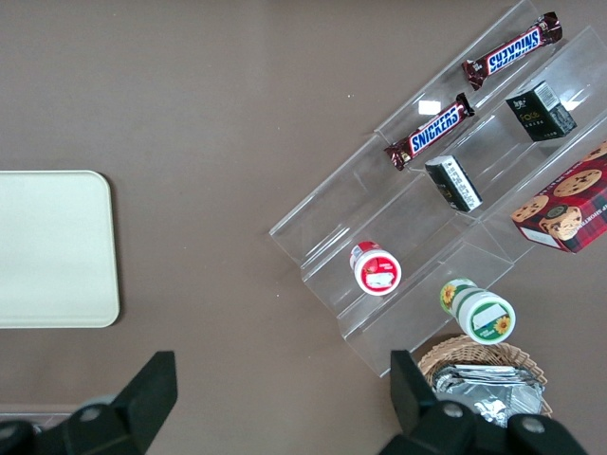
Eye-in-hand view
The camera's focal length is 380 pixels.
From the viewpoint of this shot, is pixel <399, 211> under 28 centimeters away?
No
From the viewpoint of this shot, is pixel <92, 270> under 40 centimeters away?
No
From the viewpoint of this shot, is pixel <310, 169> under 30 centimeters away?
No
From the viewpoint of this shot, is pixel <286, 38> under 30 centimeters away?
No
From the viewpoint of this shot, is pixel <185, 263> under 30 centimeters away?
No
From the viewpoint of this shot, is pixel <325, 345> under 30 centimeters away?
No
